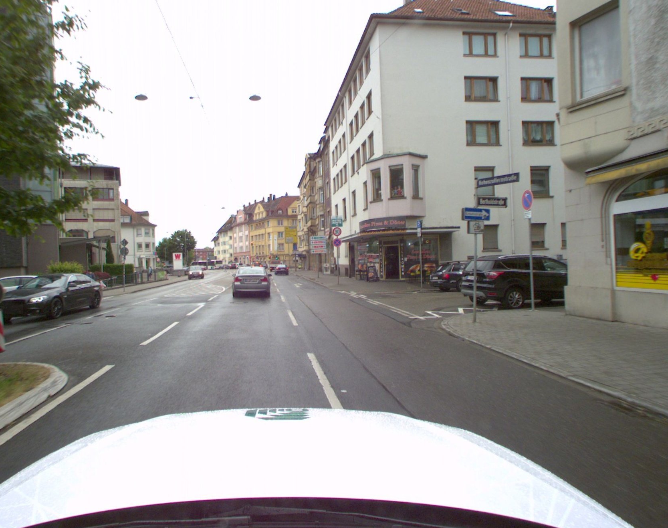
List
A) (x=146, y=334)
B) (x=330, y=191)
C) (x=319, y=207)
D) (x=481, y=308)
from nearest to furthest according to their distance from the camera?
(x=146, y=334)
(x=481, y=308)
(x=330, y=191)
(x=319, y=207)

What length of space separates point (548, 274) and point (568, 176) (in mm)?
3922

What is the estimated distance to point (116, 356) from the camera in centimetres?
584

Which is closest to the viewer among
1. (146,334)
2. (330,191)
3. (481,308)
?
(146,334)

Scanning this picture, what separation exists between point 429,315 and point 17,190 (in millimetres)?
10048

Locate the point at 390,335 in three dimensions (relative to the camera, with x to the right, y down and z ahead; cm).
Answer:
(107, 145, 827)

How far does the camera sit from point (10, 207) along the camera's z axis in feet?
14.3

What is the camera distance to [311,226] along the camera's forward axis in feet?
183

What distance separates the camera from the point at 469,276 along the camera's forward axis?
13937 mm

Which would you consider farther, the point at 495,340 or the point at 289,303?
the point at 289,303

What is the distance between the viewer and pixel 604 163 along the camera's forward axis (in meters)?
9.06

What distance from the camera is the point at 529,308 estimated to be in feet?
41.8

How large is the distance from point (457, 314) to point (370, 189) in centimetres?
1473

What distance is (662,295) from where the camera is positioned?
328 inches

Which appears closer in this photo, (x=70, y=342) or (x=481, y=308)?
(x=70, y=342)

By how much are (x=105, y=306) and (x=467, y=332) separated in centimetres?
1311

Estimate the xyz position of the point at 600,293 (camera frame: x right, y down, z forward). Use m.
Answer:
(5.64, 0.62, 9.54)

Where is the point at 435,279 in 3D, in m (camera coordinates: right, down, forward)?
(4.94, 0.78, 20.88)

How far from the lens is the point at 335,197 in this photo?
4025cm

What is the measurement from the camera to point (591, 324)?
910 centimetres

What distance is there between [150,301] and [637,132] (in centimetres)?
1597

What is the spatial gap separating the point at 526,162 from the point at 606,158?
18.8 meters

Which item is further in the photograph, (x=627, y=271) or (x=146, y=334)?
(x=627, y=271)
